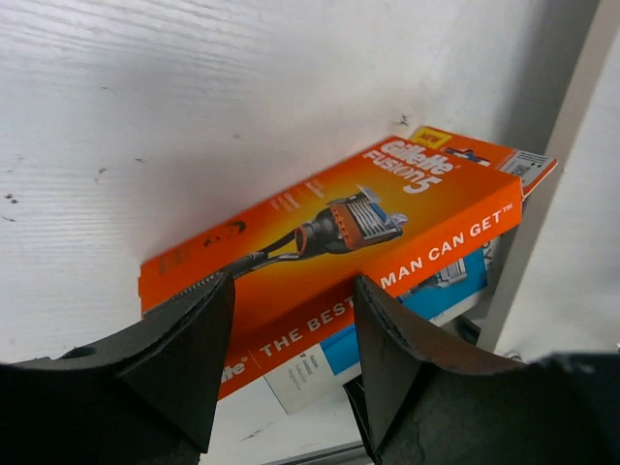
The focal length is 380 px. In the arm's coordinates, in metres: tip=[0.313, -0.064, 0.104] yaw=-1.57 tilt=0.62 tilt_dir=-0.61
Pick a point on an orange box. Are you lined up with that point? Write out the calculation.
Orange box: at (399, 210)
Going straight down, the gripper lands at: (273, 251)
Gap right in the image ≈ 0.056 m
Gap up in the image ≈ 0.018 m
Image right, in the arm's axes = (cos(yaw), sin(yaw)) = (cos(-1.57), sin(-1.57)) = (0.001, -1.000)
Image up, in the arm's axes = (-sin(yaw), cos(yaw)) = (1.000, 0.001)
Move = gap right × image right + gap up × image up = 0.056 × (0.001, -1.000) + 0.018 × (1.000, 0.001) = (0.018, -0.056) m
Goal = tip + move = (0.313, -0.064) + (0.018, -0.056) = (0.331, -0.120) m
Length of the move = √(0.018² + (-0.056)²) = 0.059 m
Lined up (within 0.02 m)? 0.059 ≥ 0.02, so no
